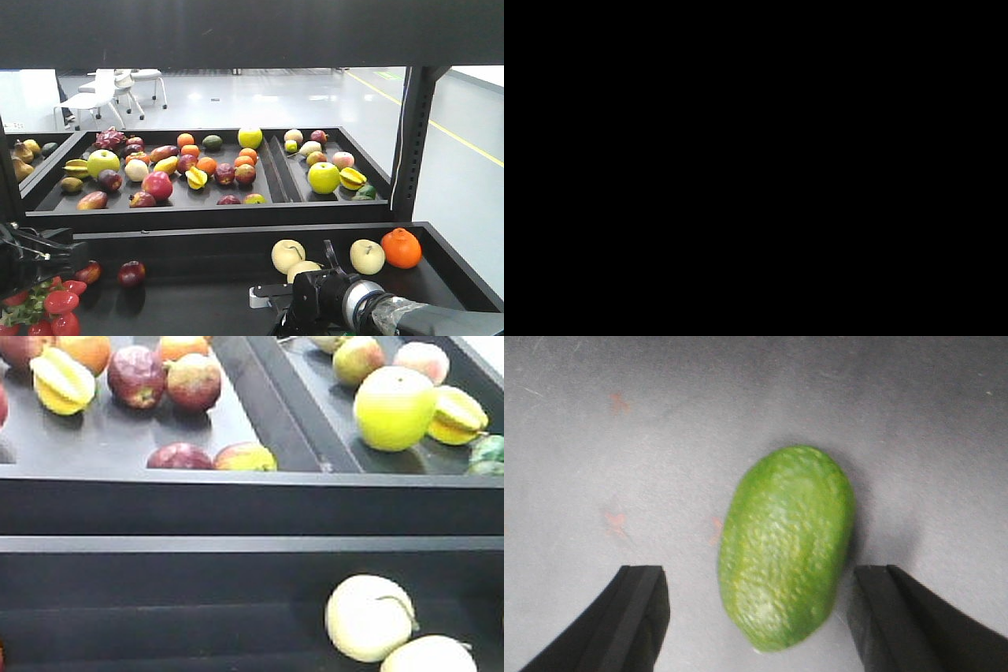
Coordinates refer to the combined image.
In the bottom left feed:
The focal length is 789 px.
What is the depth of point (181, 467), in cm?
84.6
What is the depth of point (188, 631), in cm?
74.8
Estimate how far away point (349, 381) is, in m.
1.179
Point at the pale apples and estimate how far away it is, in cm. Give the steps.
Pixel: (370, 615)
Opposite edges: (325, 617), (414, 617)
Apparent span = 414 - 325 = 89 px
Physical span ≈ 7.9 cm
Depth = focal length * physical span / apparent span = 789 * 7.9 / 89 = 70.0 cm
